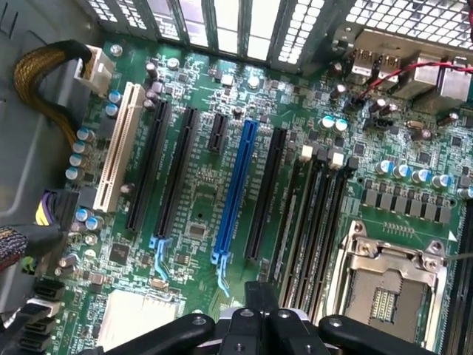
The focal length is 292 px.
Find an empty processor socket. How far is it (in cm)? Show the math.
Position in the image: (388, 296)
Edge pixels: (335, 270), (442, 297)
Size in the image = sqrt((442 - 335)^2 + (297 - 270)^2) = 110 px
Actual size ≈ 7.7 cm
Distance = focal length * actual size / size in the image = 292 * 7.7 / 110 = 20.4 cm
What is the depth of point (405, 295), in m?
0.195
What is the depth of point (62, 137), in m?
0.195
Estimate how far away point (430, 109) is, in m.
0.199
